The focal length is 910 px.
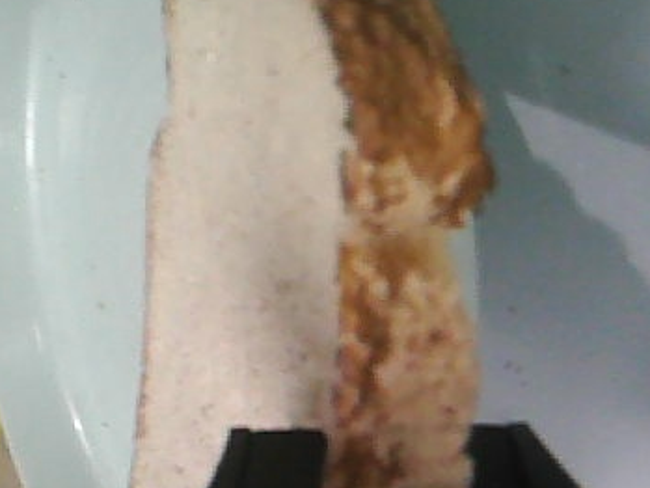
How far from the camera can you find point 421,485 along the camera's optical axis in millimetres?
92

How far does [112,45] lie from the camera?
22.5 centimetres

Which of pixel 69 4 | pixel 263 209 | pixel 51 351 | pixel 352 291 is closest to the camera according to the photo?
pixel 352 291

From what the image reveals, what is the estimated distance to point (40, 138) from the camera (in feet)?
0.83

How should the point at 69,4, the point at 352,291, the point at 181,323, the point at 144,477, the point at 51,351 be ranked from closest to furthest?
the point at 352,291 → the point at 181,323 → the point at 144,477 → the point at 69,4 → the point at 51,351

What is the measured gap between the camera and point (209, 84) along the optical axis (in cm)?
14.7

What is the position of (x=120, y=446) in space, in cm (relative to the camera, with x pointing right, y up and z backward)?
(-5.3, -5.3, -24.2)

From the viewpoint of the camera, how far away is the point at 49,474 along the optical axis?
24.6cm

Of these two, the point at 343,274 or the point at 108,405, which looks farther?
the point at 108,405

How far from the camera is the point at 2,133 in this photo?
255 millimetres

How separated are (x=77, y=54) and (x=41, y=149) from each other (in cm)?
3.2

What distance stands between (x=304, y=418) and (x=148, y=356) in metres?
0.07

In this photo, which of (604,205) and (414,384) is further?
(604,205)

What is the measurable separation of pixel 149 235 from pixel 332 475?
9.9cm

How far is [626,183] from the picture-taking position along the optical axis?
0.14m

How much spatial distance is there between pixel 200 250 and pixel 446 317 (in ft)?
0.24

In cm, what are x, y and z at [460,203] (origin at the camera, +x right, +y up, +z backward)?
(1.5, 0.4, -9.8)

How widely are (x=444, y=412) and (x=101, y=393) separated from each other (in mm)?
170

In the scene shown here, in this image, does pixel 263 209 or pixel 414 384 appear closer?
pixel 414 384

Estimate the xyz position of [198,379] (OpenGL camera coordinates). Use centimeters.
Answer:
(-2.2, -2.4, -16.3)

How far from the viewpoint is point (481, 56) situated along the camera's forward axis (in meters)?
0.15

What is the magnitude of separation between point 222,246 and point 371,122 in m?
0.06

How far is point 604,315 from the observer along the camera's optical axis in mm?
142
